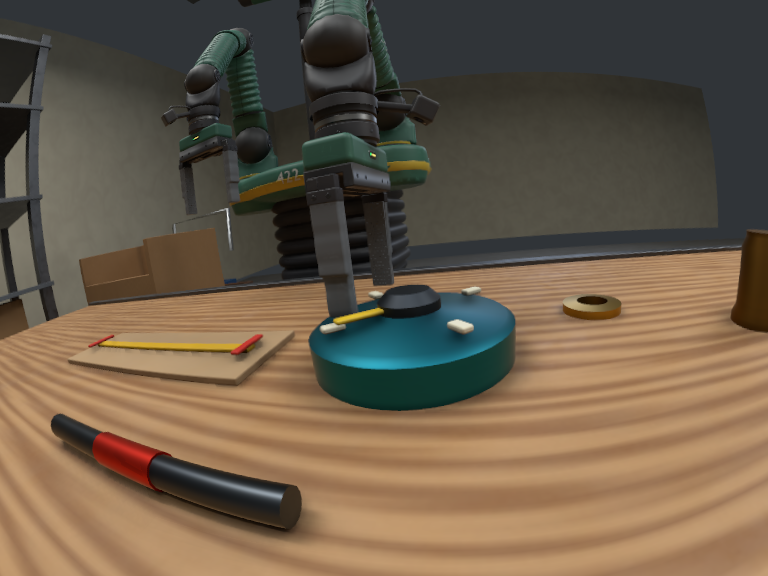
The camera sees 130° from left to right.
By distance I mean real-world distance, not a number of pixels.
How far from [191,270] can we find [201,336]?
1.311 metres

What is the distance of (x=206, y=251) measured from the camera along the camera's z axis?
159.0cm

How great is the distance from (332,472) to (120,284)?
1.682m

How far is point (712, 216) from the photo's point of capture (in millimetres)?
7413

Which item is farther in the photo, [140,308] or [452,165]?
[452,165]

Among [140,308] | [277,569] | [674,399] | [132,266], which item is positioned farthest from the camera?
[132,266]

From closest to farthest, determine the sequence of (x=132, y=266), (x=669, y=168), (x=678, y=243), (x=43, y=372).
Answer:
(x=43, y=372) → (x=132, y=266) → (x=678, y=243) → (x=669, y=168)

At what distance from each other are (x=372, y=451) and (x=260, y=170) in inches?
34.66

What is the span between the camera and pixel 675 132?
714.5 centimetres

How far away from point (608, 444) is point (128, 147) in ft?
21.855

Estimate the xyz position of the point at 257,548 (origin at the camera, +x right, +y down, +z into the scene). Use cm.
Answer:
(-5.2, 10.7, 10.3)

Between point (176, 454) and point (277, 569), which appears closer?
point (277, 569)

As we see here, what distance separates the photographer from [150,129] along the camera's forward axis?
15.689 feet

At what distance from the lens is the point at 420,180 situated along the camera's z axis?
0.736 m

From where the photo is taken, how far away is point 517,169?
862.9cm

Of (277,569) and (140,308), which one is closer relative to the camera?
(277,569)

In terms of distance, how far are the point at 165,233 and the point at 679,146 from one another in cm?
1412.0

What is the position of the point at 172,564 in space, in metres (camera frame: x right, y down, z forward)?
(-0.088, 0.115, 0.087)

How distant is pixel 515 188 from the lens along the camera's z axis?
876.9 centimetres

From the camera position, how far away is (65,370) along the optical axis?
0.995 ft

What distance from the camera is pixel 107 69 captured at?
11.492 feet

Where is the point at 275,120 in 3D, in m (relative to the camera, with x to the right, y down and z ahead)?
(-3.475, -5.365, 9.553)

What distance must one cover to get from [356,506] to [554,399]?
13.3 centimetres
